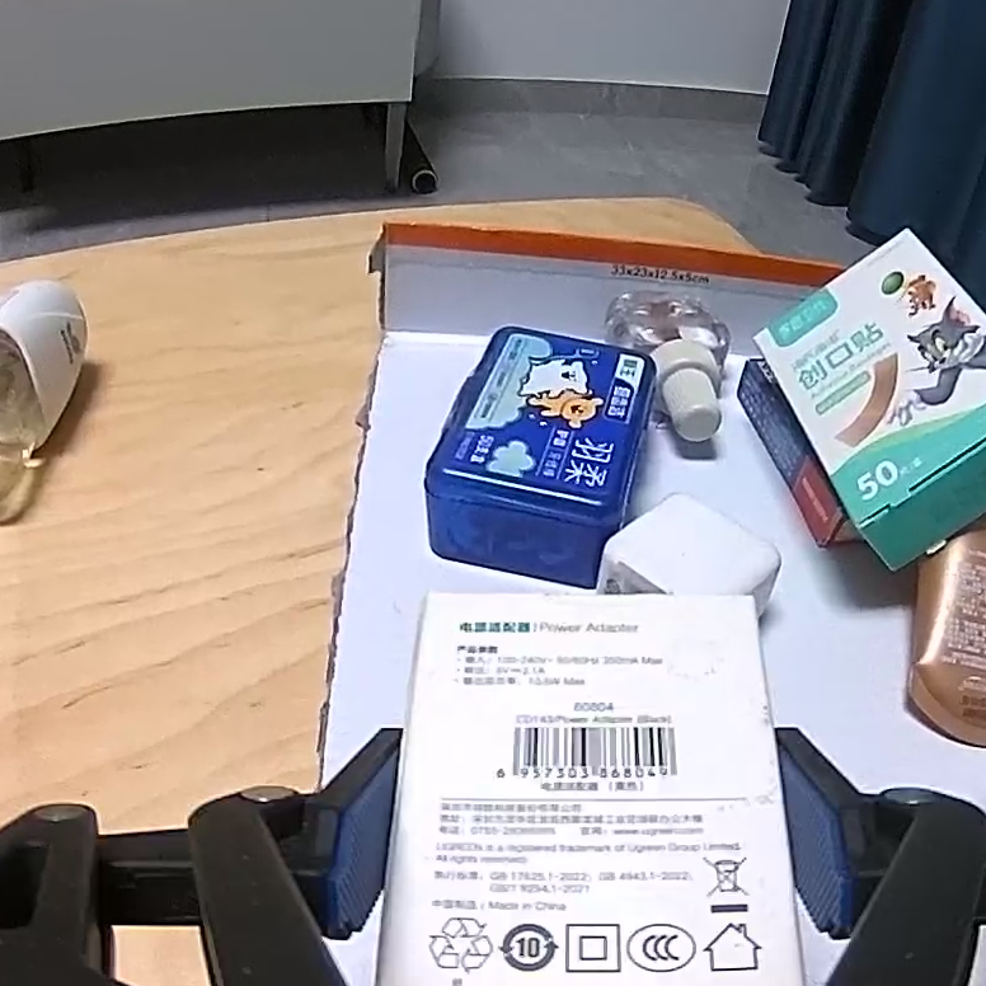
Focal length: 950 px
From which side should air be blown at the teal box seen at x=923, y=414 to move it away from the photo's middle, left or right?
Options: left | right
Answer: left
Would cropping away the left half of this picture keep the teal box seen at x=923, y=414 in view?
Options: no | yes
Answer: yes
